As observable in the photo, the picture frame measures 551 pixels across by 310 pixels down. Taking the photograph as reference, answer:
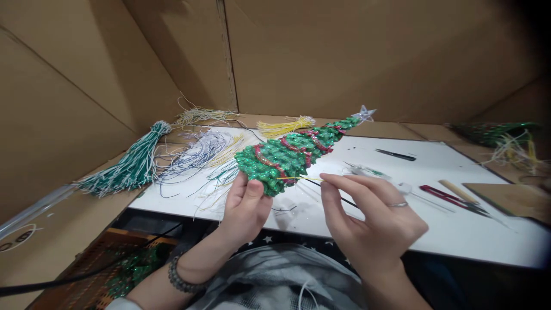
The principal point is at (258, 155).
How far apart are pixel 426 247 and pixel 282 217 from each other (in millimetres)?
226

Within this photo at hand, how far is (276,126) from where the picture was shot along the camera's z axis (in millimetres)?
498

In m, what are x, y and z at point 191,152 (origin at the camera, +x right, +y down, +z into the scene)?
(-0.198, -0.012, 0.405)

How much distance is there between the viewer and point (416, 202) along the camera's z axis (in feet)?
0.919

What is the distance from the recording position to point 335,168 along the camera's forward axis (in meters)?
0.364

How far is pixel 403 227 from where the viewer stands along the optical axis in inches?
4.04

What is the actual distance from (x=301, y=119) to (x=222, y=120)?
12.71 inches

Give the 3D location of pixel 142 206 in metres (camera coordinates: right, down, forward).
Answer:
(-0.233, 0.135, 0.273)

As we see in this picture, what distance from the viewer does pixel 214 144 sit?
438 millimetres

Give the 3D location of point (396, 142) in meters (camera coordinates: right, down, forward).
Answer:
(0.480, -0.057, 0.476)

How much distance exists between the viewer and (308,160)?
0.164m

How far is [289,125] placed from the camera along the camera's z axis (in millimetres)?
500

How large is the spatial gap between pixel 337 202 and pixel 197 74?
686 mm

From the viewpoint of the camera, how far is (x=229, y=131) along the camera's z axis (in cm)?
51.8

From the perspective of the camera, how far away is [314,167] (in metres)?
0.373

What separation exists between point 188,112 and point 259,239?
0.696 meters
